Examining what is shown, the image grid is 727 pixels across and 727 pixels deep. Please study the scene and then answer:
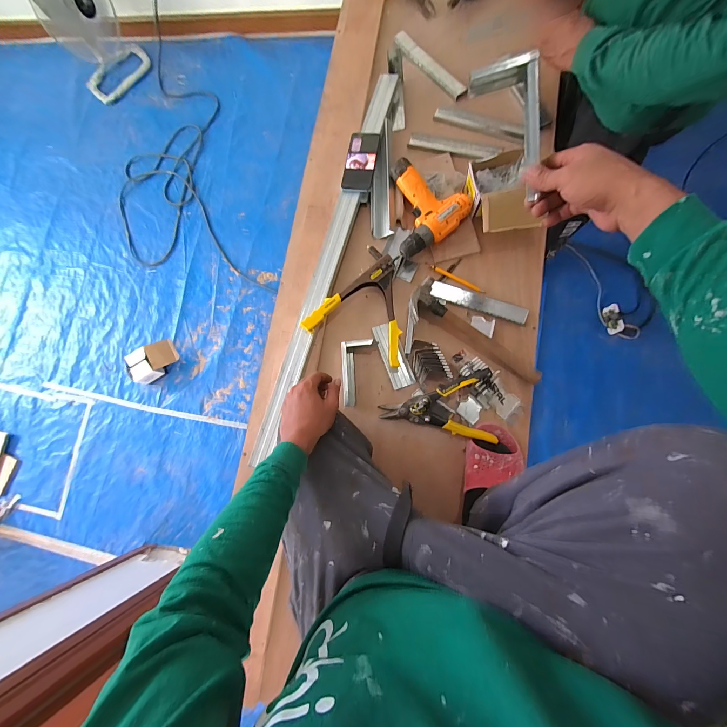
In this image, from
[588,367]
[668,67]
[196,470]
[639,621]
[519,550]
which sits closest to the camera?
[639,621]

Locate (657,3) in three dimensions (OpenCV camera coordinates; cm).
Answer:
(46.7, -57.3, 51.3)

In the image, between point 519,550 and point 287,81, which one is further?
point 287,81

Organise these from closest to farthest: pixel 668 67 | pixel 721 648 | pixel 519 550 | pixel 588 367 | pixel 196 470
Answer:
1. pixel 721 648
2. pixel 519 550
3. pixel 668 67
4. pixel 588 367
5. pixel 196 470

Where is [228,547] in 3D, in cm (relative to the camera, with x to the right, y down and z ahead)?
(-14.4, 19.6, 34.3)

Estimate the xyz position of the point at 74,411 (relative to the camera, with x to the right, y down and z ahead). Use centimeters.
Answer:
(-143.4, 23.7, 159.9)

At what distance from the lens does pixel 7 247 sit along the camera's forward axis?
1.774m

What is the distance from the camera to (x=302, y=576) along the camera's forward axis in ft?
1.604

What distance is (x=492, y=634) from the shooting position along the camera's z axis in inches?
10.22

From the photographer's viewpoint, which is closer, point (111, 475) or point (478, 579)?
point (478, 579)

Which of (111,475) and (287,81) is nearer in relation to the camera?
(111,475)

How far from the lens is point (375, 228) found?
30.65 inches

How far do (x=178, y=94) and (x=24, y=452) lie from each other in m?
2.082

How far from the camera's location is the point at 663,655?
21.4 centimetres

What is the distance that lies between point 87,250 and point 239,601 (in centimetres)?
213.6

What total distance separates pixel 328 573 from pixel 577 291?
1486 mm

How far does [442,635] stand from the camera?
284 mm

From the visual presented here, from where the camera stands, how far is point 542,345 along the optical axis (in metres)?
1.359

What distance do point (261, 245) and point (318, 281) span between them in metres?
1.055

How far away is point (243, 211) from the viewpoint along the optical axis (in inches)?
66.04

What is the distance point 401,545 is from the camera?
0.391 metres

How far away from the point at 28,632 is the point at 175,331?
3.755 feet

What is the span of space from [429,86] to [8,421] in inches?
93.54
